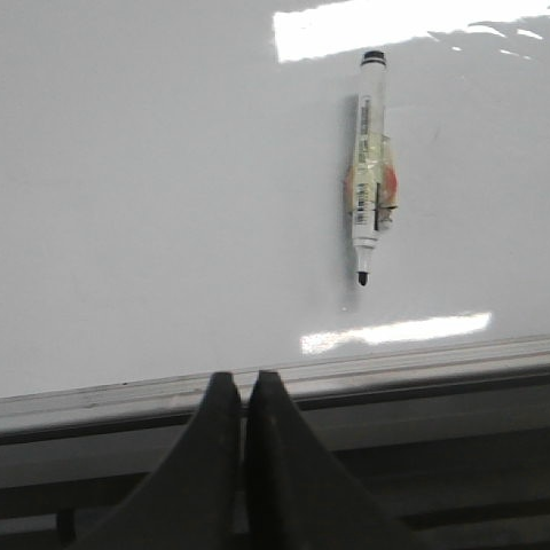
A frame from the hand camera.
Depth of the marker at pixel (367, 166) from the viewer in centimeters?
31.8 centimetres

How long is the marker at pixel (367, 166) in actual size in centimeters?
13.6 centimetres

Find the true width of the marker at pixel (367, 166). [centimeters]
1.7 centimetres

